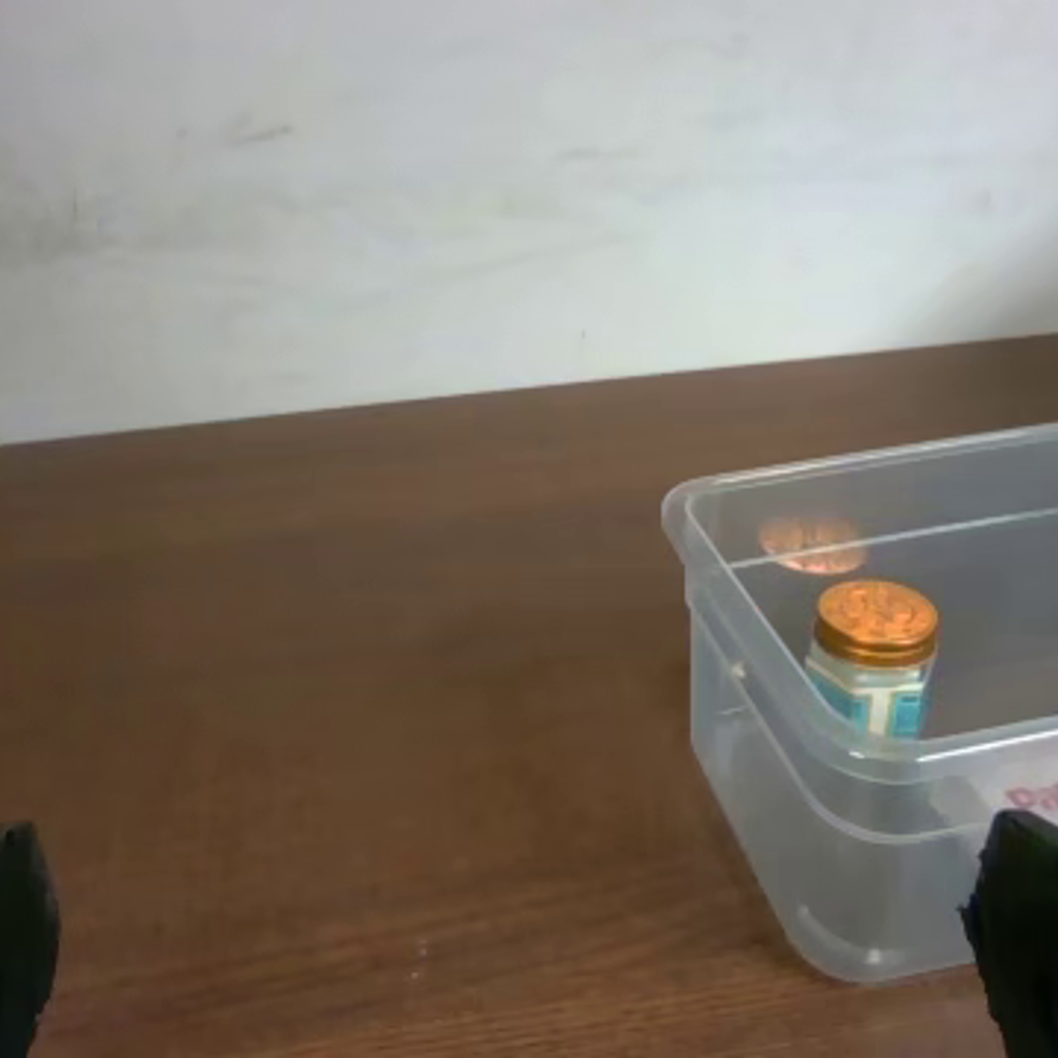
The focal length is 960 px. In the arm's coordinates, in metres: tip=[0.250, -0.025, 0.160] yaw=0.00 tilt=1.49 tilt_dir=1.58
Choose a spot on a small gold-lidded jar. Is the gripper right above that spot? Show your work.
Small gold-lidded jar: pixel (877, 618)
Spot straight below the gripper: below the picture
Gap right in the picture ≈ 0.113 m
Gap up in the picture ≈ 0.196 m
Picture right, in the arm's axes = (cos(yaw), sin(yaw)) = (cos(0.00), sin(0.00)) = (1.000, 0.000)
Picture up, in the arm's axes = (-sin(yaw), cos(yaw)) = (0.000, 1.000)
Move = gap right × picture right + gap up × picture up = 0.113 × (1.000, 0.000) + 0.196 × (0.000, 1.000) = (0.113, 0.196) m
Target = tip + move = (0.250, -0.025) + (0.113, 0.196) = (0.363, 0.171) m
Length of the move = √(0.113² + 0.196²) = 0.226 m
Lined up (within 0.02 m)? 0.226 ≥ 0.02, so no
